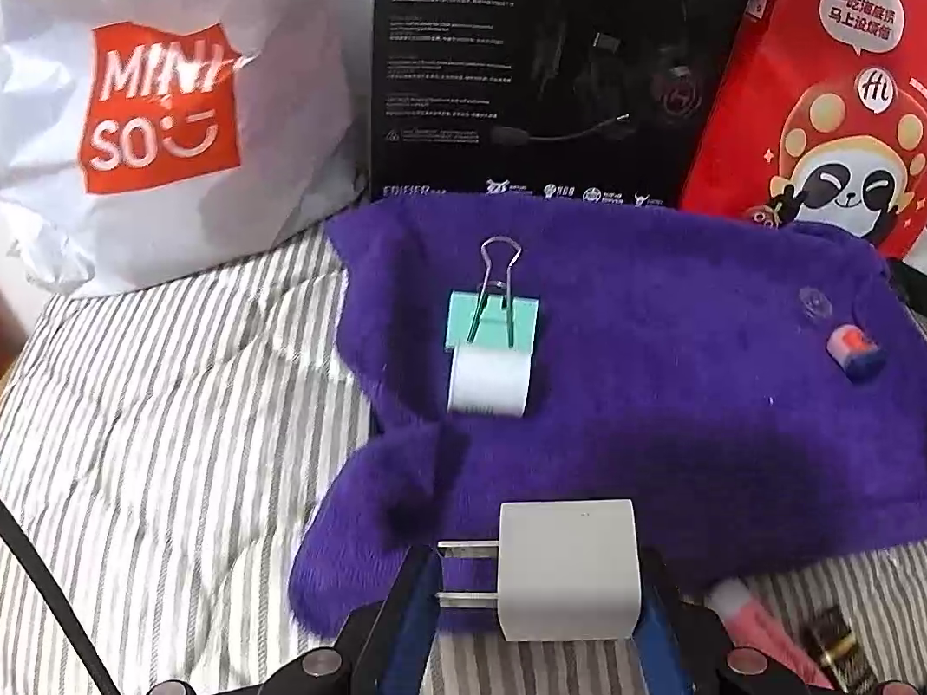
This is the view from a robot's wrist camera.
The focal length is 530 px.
What width must the gripper clear to close on the white roll at x=490, y=380?
[a] 0.06 meters
[b] 0.02 meters
[c] 0.01 meters
[d] 0.03 meters

[d] 0.03 meters

Next, the distance between the white roll at x=490, y=380 and the purple towel at x=688, y=388.
[a] 0.11 meters
[b] 0.06 meters

[a] 0.11 meters

In this picture, how far from the camera is the purple towel?
[a] 0.45 meters
[b] 0.08 meters
[c] 0.15 meters
[d] 0.26 meters

[d] 0.26 meters

